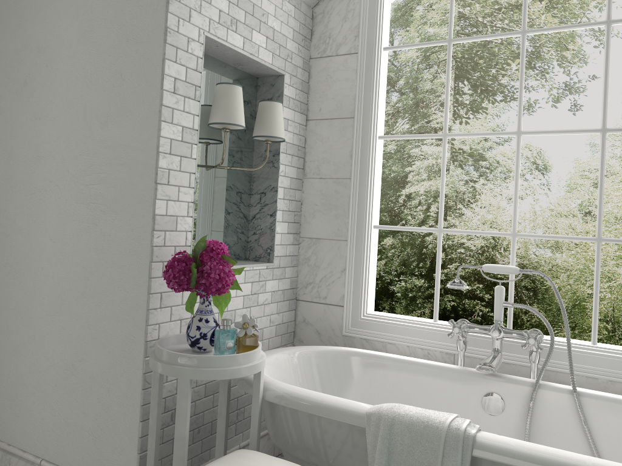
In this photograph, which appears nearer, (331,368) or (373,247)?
(331,368)

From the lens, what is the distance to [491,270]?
8.48 feet

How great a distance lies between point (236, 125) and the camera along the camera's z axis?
8.36ft

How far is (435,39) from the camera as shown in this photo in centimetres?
823

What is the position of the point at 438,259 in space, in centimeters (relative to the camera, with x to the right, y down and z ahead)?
(69, 27, 292)

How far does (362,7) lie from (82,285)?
2.18m

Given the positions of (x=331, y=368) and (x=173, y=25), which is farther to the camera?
(x=331, y=368)

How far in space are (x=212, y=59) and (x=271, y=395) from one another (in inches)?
68.1

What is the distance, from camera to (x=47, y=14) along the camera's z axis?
271cm

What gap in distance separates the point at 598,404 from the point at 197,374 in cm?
165

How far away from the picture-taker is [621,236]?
6888mm

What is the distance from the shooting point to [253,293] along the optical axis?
9.58ft

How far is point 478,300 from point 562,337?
3.81 feet

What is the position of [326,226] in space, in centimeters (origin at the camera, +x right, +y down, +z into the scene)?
(9, 9, 324)

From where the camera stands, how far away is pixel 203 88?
2.78m

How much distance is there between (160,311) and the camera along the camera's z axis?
91.4 inches

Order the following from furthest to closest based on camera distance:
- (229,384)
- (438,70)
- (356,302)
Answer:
(438,70) > (356,302) > (229,384)

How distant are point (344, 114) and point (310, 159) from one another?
13.5 inches

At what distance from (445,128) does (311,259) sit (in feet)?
3.60

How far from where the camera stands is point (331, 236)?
3.22 metres

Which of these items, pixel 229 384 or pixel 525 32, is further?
pixel 525 32

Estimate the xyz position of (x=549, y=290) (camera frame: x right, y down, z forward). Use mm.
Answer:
(3223, 1082, 7276)

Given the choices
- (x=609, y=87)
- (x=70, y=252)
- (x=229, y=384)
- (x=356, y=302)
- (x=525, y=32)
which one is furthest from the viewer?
(x=609, y=87)
